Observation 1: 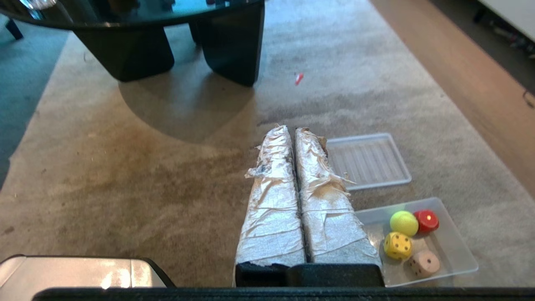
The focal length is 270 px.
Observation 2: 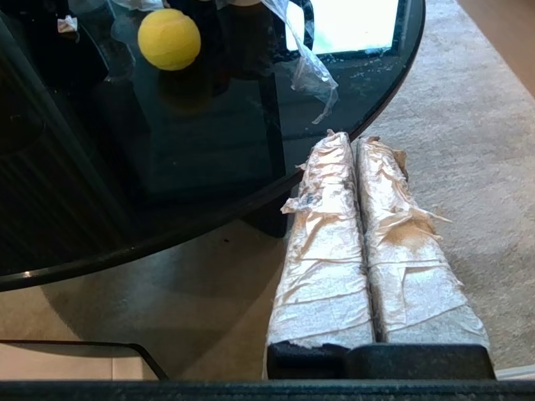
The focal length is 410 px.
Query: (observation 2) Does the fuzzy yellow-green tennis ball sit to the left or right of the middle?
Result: left
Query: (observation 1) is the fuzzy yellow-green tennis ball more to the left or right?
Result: right
